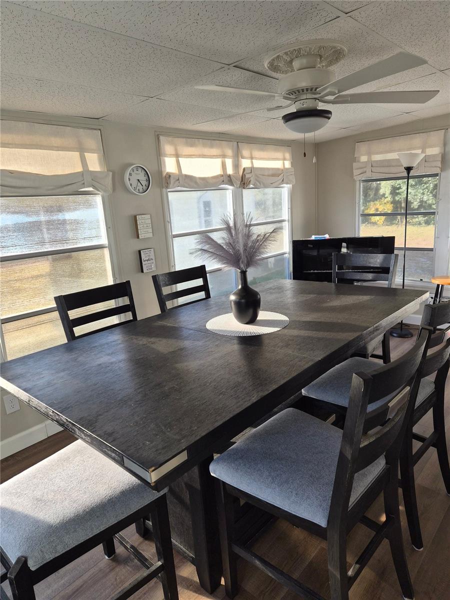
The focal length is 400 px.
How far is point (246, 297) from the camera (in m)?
1.843
